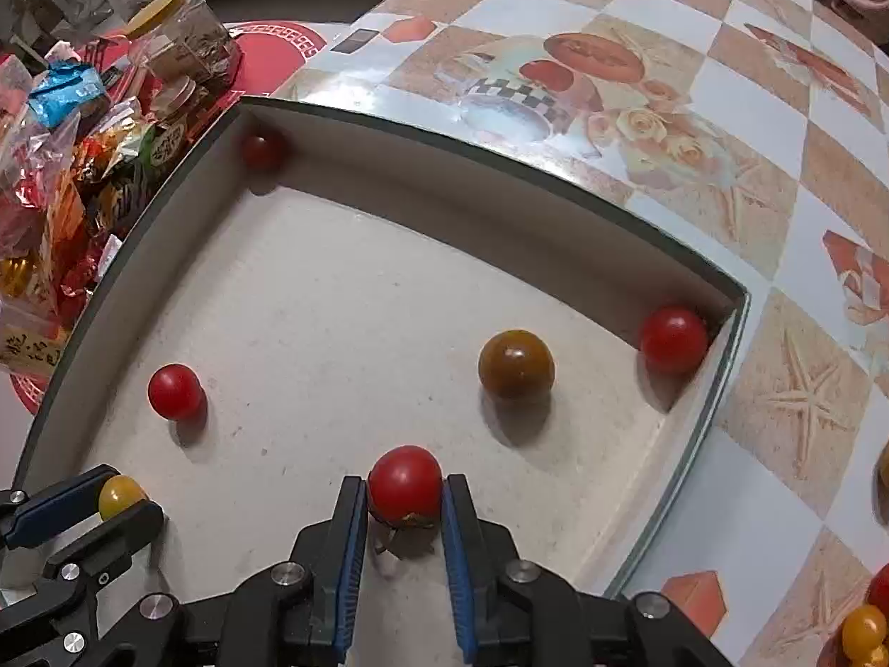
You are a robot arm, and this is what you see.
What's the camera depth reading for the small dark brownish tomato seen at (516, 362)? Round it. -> Around 12cm.
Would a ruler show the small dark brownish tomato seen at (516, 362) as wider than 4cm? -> No.
